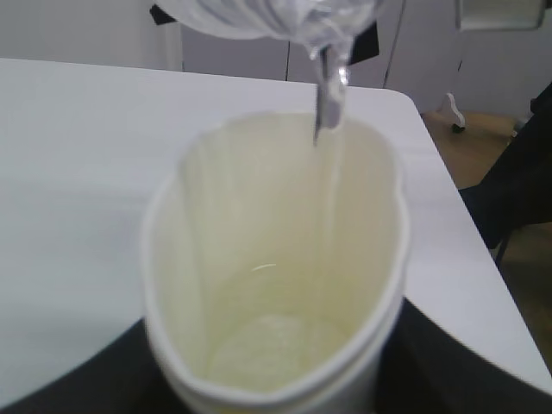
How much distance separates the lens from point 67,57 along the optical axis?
0.812 metres

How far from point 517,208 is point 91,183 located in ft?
2.688

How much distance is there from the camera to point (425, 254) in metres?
0.272

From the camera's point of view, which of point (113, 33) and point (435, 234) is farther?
point (113, 33)

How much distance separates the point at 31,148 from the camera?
1.112ft

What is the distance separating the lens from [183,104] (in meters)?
0.420

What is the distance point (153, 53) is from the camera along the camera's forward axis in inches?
47.07

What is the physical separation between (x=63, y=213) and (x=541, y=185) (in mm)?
830

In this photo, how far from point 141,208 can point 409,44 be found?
4.711 feet

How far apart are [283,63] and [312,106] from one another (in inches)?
43.64

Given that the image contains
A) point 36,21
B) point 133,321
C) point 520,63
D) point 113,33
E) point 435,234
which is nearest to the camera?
point 133,321

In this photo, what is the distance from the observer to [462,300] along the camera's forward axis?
244 mm

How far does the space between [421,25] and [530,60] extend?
1.725 feet

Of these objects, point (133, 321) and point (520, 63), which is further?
point (520, 63)

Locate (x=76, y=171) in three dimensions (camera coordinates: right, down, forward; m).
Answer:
(-0.150, -0.016, 0.320)

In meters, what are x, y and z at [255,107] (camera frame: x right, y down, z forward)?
(-0.020, -0.086, 0.426)

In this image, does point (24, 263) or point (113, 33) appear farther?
point (113, 33)

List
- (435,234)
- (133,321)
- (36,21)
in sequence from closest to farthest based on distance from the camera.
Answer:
(133,321) < (435,234) < (36,21)

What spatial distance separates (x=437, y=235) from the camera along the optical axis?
0.288 metres

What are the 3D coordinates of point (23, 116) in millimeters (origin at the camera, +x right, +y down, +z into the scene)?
(-224, -68, 380)

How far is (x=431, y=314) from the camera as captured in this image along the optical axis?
0.772ft

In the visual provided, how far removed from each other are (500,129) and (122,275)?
72.42 inches

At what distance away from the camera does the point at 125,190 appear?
30.5 cm
